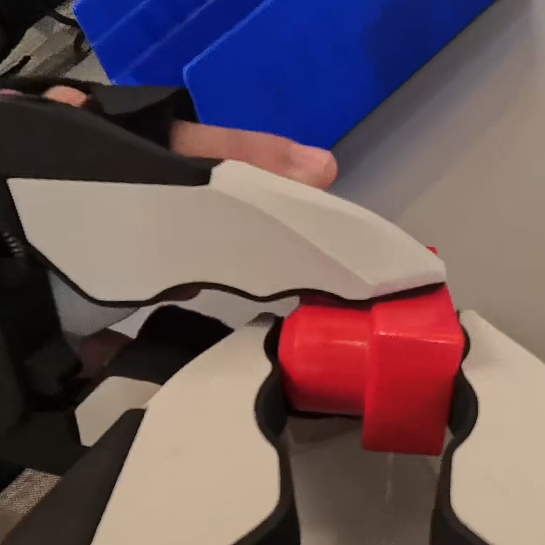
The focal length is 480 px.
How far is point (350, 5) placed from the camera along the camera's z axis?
1.019ft

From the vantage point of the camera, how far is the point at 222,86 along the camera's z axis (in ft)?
0.971

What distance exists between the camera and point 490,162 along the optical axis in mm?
281

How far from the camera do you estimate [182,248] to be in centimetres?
11.1

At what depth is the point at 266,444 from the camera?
8.2 cm

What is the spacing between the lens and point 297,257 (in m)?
0.106

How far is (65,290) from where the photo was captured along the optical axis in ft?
0.458

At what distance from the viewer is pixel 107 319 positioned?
15.0 centimetres
